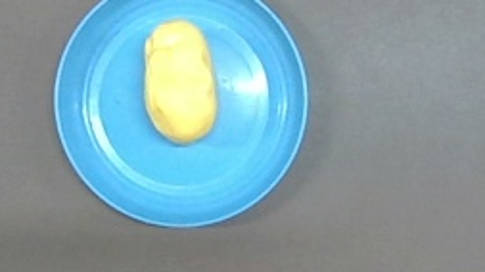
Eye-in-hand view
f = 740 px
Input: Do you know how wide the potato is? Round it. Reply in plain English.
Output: Around 5 centimetres, I'd say.
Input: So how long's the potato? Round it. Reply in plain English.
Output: Probably 9 centimetres.
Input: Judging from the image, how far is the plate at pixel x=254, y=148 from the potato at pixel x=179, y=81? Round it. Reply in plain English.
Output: It's about 8 centimetres.
